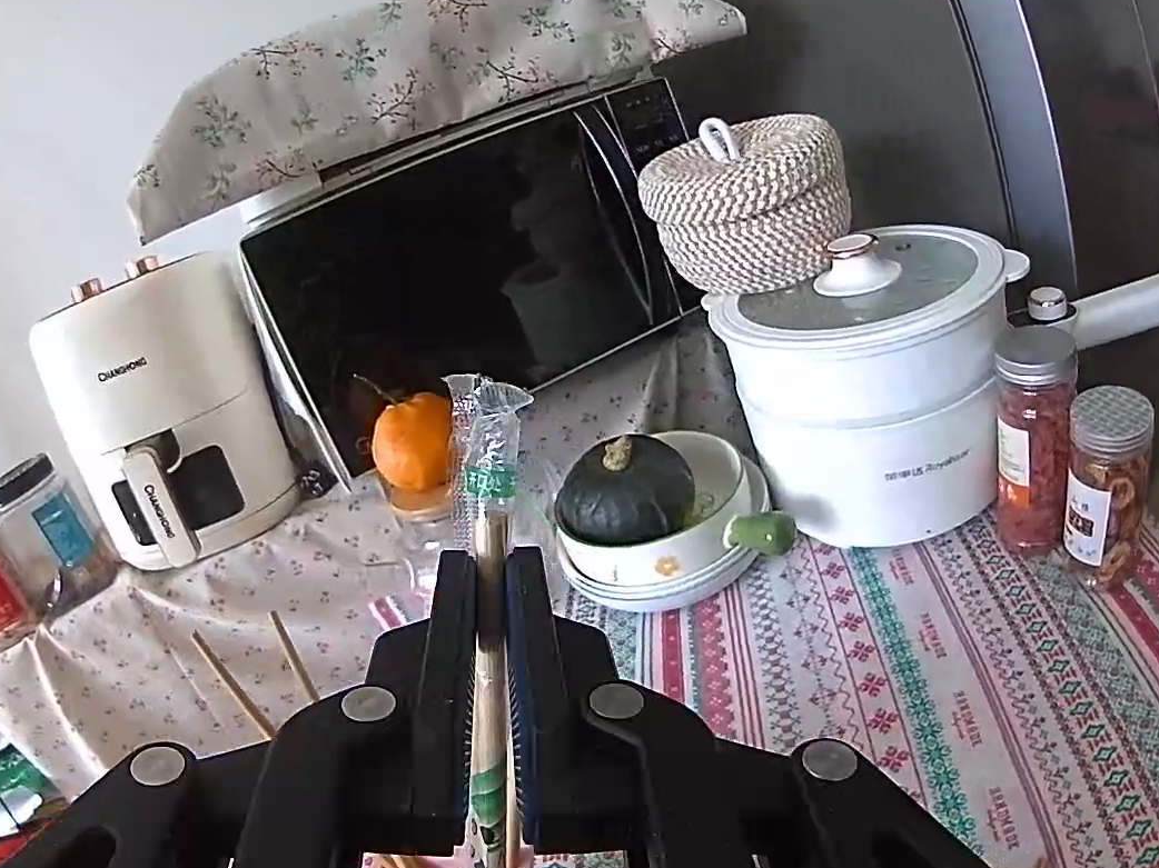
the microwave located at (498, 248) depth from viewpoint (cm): 62.3
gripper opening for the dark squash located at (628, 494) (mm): 99
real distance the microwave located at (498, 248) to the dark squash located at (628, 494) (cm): 27.0
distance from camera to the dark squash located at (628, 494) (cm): 47.3
